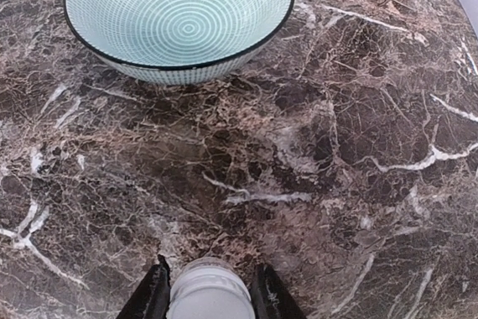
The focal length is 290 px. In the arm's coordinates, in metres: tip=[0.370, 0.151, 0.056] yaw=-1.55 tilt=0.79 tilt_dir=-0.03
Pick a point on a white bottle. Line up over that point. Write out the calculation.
White bottle: pixel (210, 298)
Spot straight below the gripper: (210, 277)
Error right in the picture ≈ 0.000 m
Error up in the picture ≈ -0.005 m
Picture right, in the arm's axes = (cos(yaw), sin(yaw)) = (cos(-1.55), sin(-1.55)) = (0.021, -1.000)
Picture up, in the arm's axes = (-sin(yaw), cos(yaw)) = (1.000, 0.021)
Move = error right × picture right + error up × picture up = 0.000 × (0.021, -1.000) + (-0.005) × (1.000, 0.021) = (-0.005, 0.000) m
Target = tip + move = (0.370, 0.151) + (-0.005, 0.000) = (0.365, 0.151) m
Length of the move = √((-0.005)² + 0.000²) = 0.005 m
Already lined up (within 0.02 m)? 0.005 < 0.02, so yes
